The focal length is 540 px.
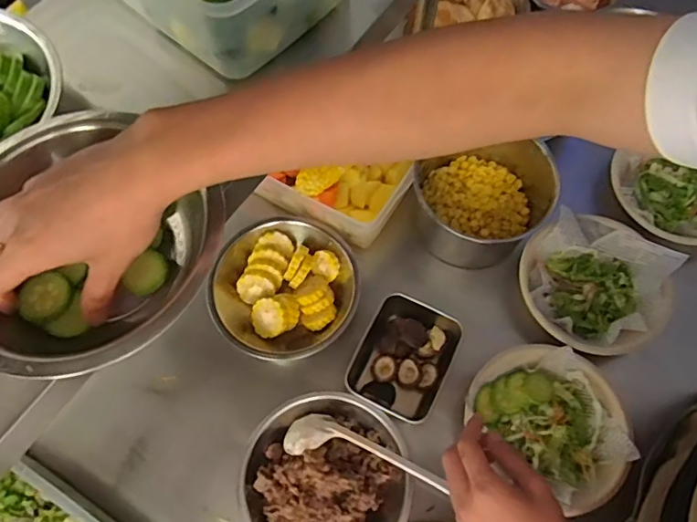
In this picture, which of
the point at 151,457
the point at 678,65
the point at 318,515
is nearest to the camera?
the point at 678,65

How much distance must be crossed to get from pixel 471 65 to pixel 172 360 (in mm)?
548

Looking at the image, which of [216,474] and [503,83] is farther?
[216,474]

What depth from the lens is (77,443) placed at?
61.9 centimetres

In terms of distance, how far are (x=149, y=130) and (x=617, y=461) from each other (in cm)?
57.9

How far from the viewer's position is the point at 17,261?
330mm

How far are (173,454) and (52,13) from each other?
19.69 inches

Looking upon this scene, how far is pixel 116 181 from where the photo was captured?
316 millimetres

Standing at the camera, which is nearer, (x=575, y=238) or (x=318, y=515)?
(x=318, y=515)

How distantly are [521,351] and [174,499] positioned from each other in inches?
18.01

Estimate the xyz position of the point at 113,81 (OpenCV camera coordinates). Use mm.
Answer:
(-216, -165, 500)

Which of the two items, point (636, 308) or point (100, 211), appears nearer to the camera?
point (100, 211)

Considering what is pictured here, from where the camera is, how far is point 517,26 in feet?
1.000

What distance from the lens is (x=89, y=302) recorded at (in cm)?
37.6

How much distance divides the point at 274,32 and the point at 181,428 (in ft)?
1.576

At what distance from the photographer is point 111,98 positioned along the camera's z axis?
0.498 metres

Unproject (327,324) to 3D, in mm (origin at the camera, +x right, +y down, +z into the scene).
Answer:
(-26, 80, 682)

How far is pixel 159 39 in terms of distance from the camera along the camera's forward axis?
51.1 cm

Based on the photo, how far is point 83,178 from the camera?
0.323 m

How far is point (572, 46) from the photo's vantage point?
0.292 metres

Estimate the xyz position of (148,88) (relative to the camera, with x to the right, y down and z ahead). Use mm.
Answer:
(-184, -160, 501)

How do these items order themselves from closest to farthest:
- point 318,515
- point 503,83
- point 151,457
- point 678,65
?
point 678,65
point 503,83
point 318,515
point 151,457

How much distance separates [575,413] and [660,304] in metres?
0.178
